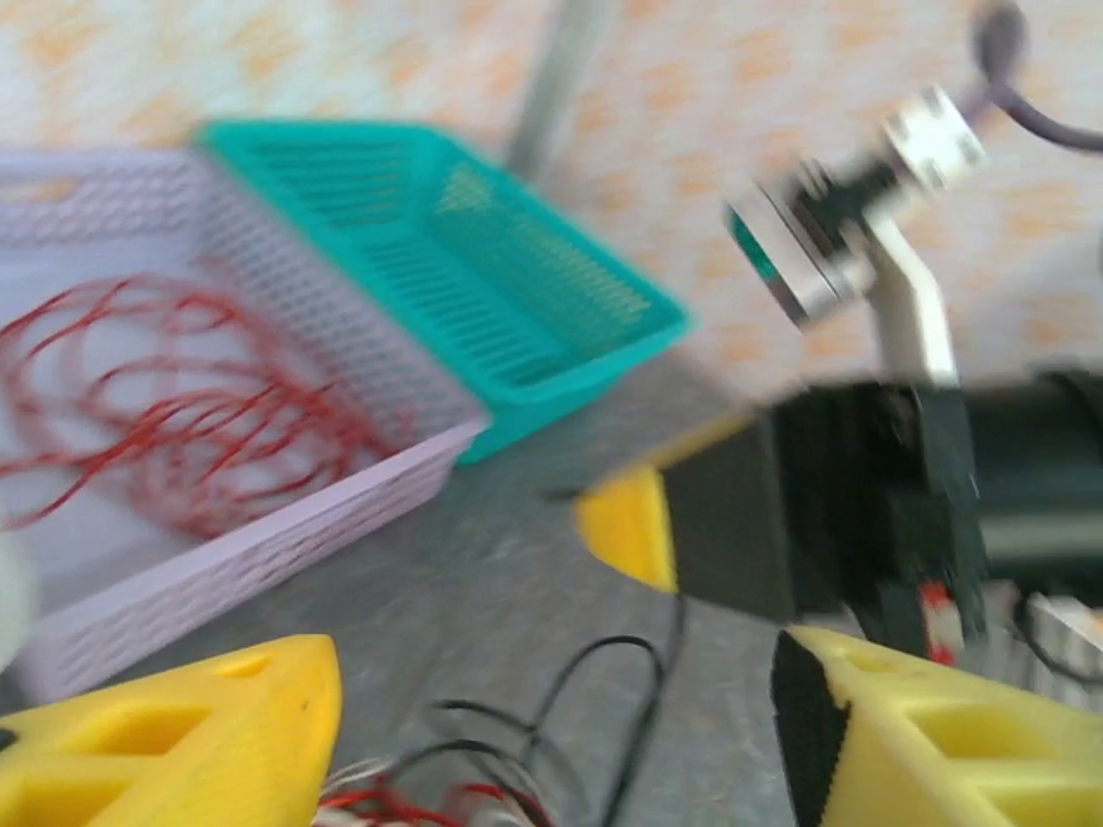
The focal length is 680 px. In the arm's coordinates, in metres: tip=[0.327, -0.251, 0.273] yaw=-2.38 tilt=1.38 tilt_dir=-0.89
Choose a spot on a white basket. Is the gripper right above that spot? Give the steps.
White basket: at (124, 584)
Where the gripper would land: below the image
Error right in the image ≈ -0.105 m
Error up in the image ≈ 0.110 m
Image right, in the arm's axes = (cos(yaw), sin(yaw)) = (cos(-2.38), sin(-2.38)) = (-0.724, -0.690)
Image up, in the arm's axes = (-sin(yaw), cos(yaw)) = (0.690, -0.724)
Move = error right * image right + error up * image up = -0.105 * (-0.724, -0.690) + 0.110 * (0.690, -0.724) = (0.152, -0.007) m
New position = tip + move = (0.327, -0.251) + (0.152, -0.007) = (0.479, -0.258) m
Distance to move = sqrt(0.152^2 + (-0.007)^2) = 0.152 m
Lined up (within 0.02 m)? 0.152 >= 0.02, so no
